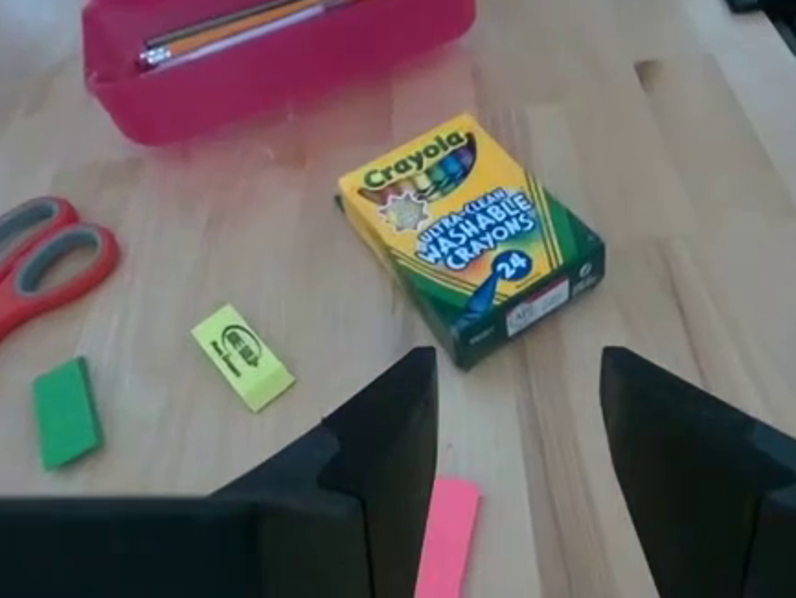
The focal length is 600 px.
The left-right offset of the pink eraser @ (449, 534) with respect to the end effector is 0.016 m to the left.
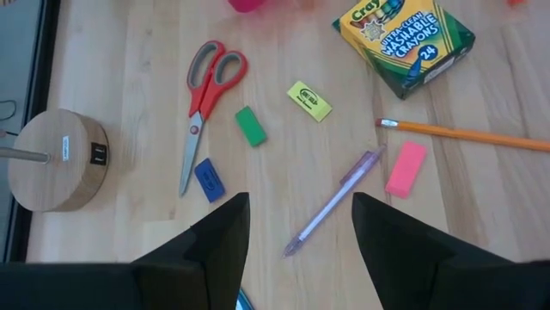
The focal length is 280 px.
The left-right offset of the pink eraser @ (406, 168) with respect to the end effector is 0.106 m to the right.
